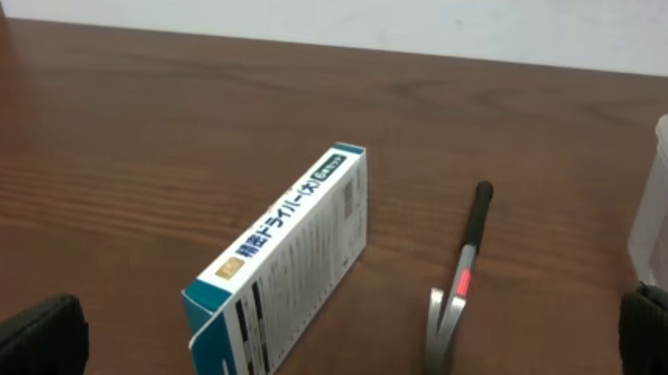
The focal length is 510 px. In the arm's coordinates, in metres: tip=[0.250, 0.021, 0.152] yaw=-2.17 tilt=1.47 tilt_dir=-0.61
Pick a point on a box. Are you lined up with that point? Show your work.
Box: pixel (285, 273)
Going straight down, the gripper lands: below the image
Gap right in the image ~ -0.033 m
Gap up in the image ~ 0.111 m
Image right, in the arm's axes = (cos(yaw), sin(yaw)) = (cos(-2.17), sin(-2.17)) = (-0.564, -0.826)
Image up, in the arm's axes = (-sin(yaw), cos(yaw)) = (0.826, -0.564)
Move = gap right * image right + gap up * image up = -0.033 * (-0.564, -0.826) + 0.111 * (0.826, -0.564) = (0.110, -0.035) m
Goal = tip + move = (0.250, 0.021) + (0.110, -0.035) = (0.360, -0.014) m
Length of the move = sqrt(0.110**2 + (-0.035)**2) = 0.115 m
Lined up (within 0.02 m)? 0.115 >= 0.02, so no
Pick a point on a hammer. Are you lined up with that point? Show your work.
Hammer: pixel (467, 266)
Going straight down, the gripper lands: below the image
Gap right in the image ~ 0.073 m
Gap up in the image ~ 0.163 m
Image right, in the arm's axes = (cos(yaw), sin(yaw)) = (cos(-2.17), sin(-2.17)) = (-0.564, -0.826)
Image up, in the arm's axes = (-sin(yaw), cos(yaw)) = (0.826, -0.564)
Move = gap right * image right + gap up * image up = 0.073 * (-0.564, -0.826) + 0.163 * (0.826, -0.564) = (0.093, -0.152) m
Goal = tip + move = (0.250, 0.021) + (0.093, -0.152) = (0.343, -0.131) m
Length of the move = sqrt(0.093**2 + (-0.152)**2) = 0.178 m
Lined up (within 0.02 m)? 0.178 >= 0.02, so no
